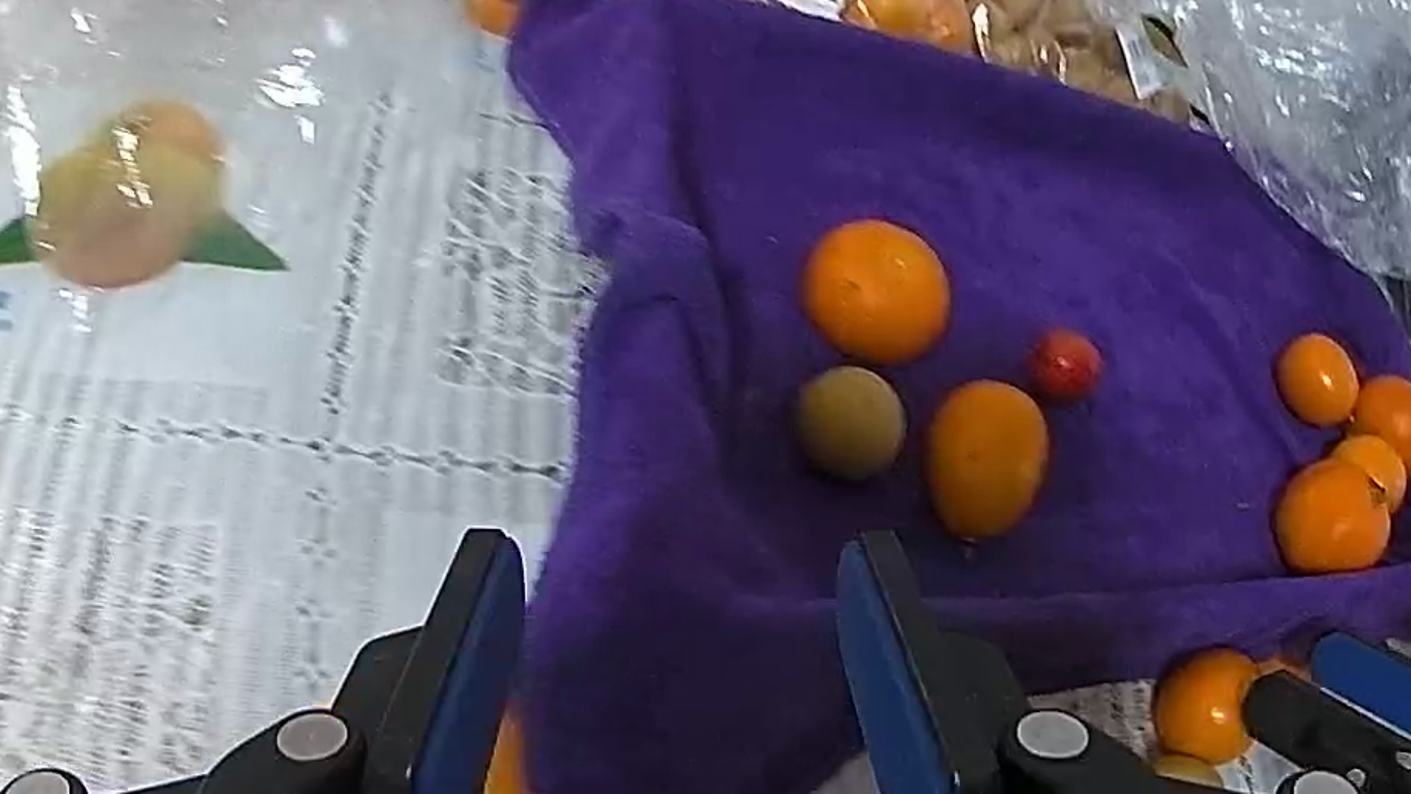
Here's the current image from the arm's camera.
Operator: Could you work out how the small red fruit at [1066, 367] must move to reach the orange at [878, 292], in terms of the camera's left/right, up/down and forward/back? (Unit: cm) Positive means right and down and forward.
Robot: (-6.2, -2.2, -1.8)
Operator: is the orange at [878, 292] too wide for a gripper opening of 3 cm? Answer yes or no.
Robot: Yes.
